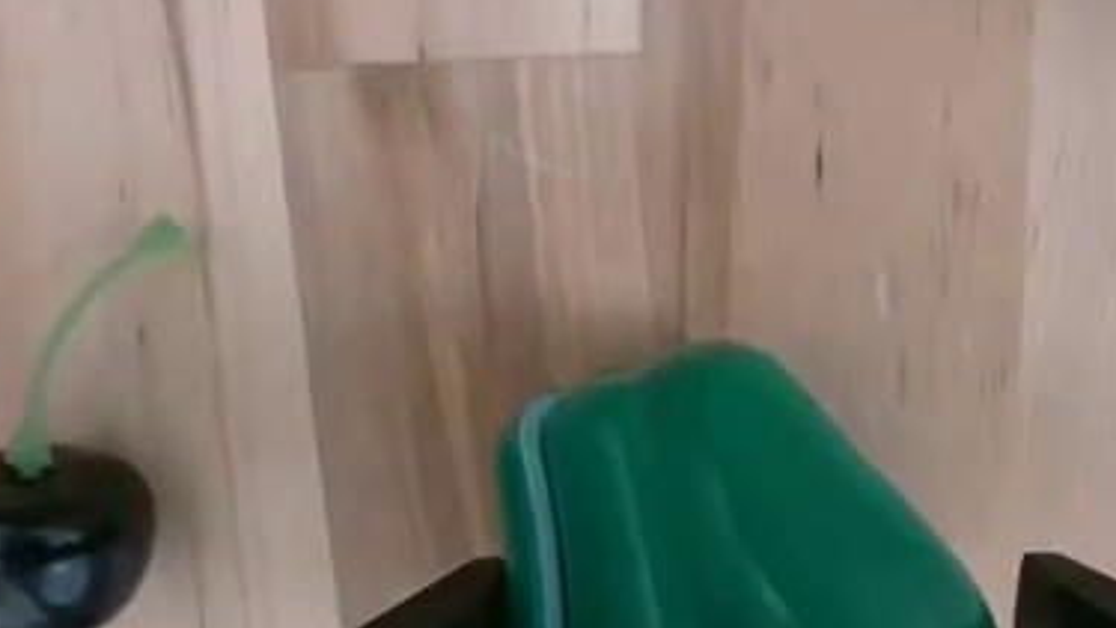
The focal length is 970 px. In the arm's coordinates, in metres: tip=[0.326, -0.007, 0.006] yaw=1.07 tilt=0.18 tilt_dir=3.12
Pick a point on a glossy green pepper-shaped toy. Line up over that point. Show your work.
Glossy green pepper-shaped toy: at (736, 623)
Where the gripper would land: (778, 596)
Gap right in the picture ≈ -0.004 m
Gap up in the picture ≈ 0.005 m (measured parallel to the ground, though from here the point appears below the landing spot)
Picture right, in the arm's axes = (cos(yaw), sin(yaw)) = (cos(1.07), sin(1.07)) = (0.480, 0.877)
Picture up, in the arm's axes = (-sin(yaw), cos(yaw)) = (-0.877, 0.480)
Move = gap right · picture right + gap up · picture up = -0.004 · (0.480, 0.877) + 0.005 · (-0.877, 0.480) = (-0.006, -0.001) m
Target = tip + move = (0.326, -0.007) + (-0.006, -0.001) = (0.320, -0.008) m
Length of the move = √((-0.006)² + (-0.001)²) = 0.006 m
Already lined up (within 0.02 m)? 0.006 < 0.02, so yes
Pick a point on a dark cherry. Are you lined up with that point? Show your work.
Dark cherry: at (28, 540)
Where the gripper would land: (778, 596)
Gap right in the picture ≈ -0.085 m
Gap up in the picture ≈ 0.006 m
Picture right, in the arm's axes = (cos(yaw), sin(yaw)) = (cos(1.07), sin(1.07)) = (0.480, 0.877)
Picture up, in the arm's axes = (-sin(yaw), cos(yaw)) = (-0.877, 0.480)
Move = gap right · picture right + gap up · picture up = -0.085 · (0.480, 0.877) + 0.006 · (-0.877, 0.480) = (-0.046, -0.072) m
Target = tip + move = (0.326, -0.007) + (-0.046, -0.072) = (0.280, -0.079) m
Length of the move = √((-0.046)² + (-0.072)²) = 0.085 m
Lined up (within 0.02 m)? 0.085 ≥ 0.02, so no
